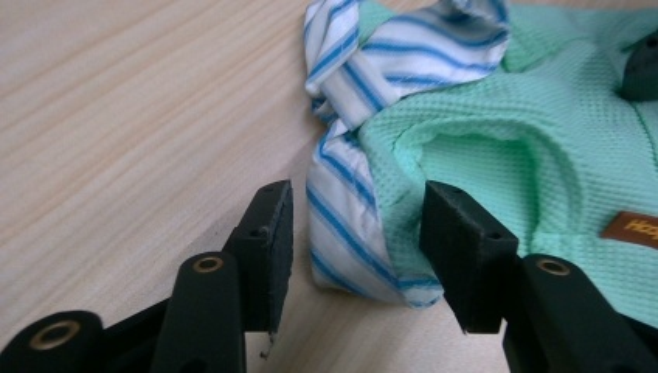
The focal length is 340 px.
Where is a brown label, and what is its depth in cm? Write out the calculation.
Pixel: (632, 227)
Endpoints: (629, 241), (634, 213)
Size in pixels = √((634 − 629)² + (241 − 213)²) = 28 px
Physical size ≈ 1.1 cm
Depth = focal length × physical size / size in pixels = 340 × 1.1 / 28 = 13.4 cm
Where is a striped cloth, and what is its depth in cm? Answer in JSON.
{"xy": [435, 47], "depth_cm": 12.5}
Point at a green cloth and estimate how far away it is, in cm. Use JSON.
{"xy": [531, 135], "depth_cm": 12.3}
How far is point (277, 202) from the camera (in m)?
0.09
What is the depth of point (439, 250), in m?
0.09
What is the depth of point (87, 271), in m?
0.11
